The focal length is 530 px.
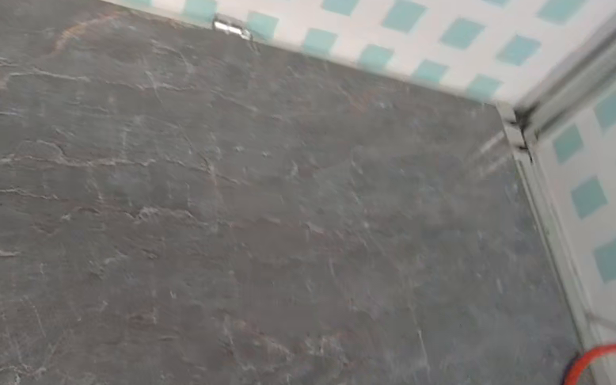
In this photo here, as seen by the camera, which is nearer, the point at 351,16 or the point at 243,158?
the point at 243,158

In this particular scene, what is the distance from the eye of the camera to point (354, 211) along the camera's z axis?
0.428m

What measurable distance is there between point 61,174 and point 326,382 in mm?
211

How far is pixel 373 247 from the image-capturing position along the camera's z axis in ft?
1.373

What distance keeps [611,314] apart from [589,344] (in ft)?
0.246

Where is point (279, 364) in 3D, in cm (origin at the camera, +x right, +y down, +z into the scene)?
(-2.0, 9.9, 33.6)

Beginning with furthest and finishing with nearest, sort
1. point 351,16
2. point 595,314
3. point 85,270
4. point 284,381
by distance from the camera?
1. point 595,314
2. point 351,16
3. point 284,381
4. point 85,270

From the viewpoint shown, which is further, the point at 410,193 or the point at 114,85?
the point at 410,193

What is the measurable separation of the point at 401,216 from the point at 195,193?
6.59 inches

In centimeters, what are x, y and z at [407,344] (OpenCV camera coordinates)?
(6.1, 9.5, 38.8)

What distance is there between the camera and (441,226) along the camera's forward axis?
46.1 centimetres

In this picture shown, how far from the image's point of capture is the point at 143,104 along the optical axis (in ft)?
1.277

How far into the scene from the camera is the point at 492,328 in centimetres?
42.9

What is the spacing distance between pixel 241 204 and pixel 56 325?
15.3 cm

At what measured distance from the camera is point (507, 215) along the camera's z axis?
49.9cm

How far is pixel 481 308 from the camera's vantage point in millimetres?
434

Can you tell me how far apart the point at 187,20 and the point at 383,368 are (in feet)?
1.080

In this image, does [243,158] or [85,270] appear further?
[243,158]

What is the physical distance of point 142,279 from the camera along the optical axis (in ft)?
1.052

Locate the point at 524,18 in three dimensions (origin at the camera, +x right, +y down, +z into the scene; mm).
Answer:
(184, -146, 540)

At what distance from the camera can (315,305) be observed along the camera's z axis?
0.370 m

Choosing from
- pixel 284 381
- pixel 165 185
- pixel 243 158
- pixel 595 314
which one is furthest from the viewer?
pixel 595 314

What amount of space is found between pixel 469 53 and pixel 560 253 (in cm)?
19.1
